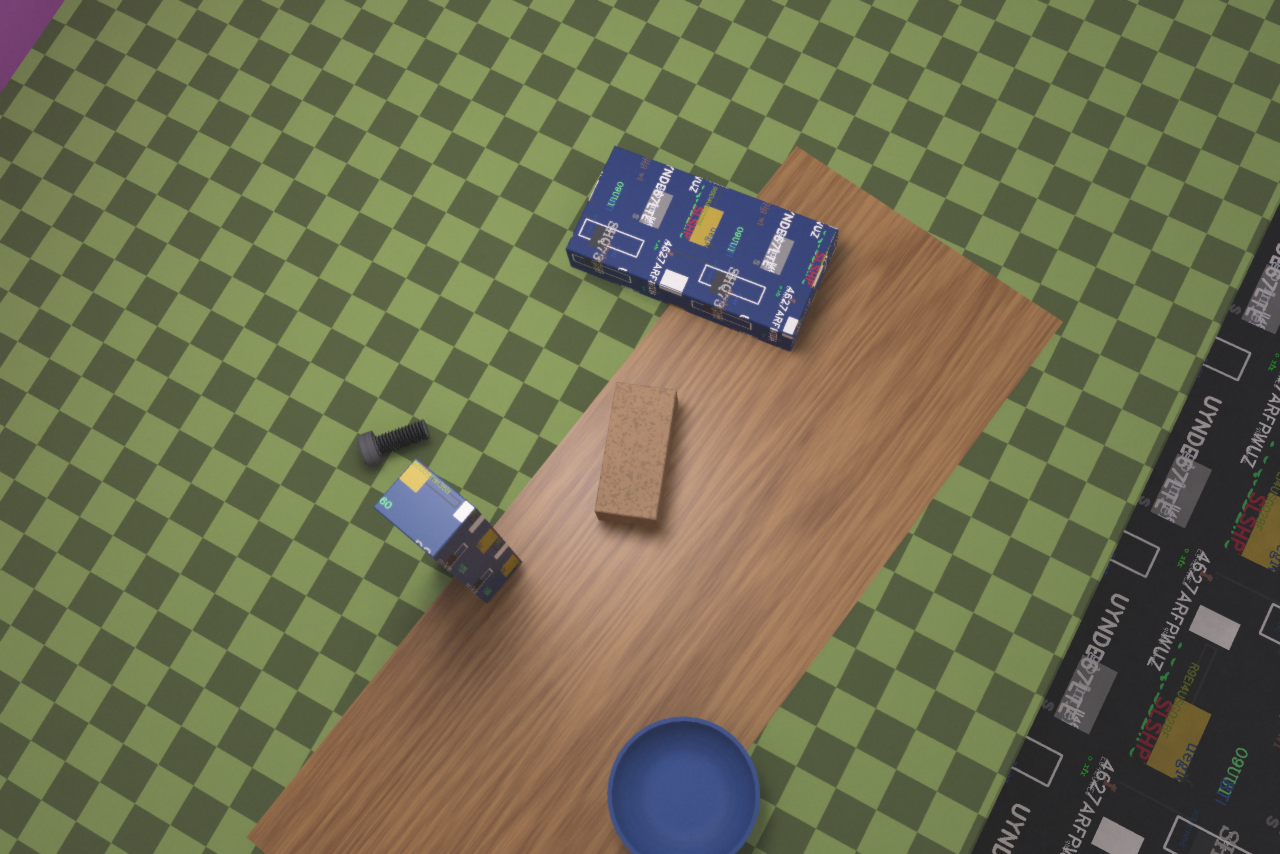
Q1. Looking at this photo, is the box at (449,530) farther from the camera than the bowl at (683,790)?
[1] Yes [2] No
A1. [2]

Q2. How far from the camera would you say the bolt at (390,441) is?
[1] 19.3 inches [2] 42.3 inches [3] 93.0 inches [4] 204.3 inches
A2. [2]

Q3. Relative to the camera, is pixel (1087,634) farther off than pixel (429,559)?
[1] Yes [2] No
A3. [1]

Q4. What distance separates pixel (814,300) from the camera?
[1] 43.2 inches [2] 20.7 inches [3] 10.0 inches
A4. [1]

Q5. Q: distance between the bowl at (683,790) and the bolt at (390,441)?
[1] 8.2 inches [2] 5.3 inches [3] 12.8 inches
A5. [3]

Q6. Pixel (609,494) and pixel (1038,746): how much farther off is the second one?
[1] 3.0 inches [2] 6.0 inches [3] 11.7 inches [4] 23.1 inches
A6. [4]

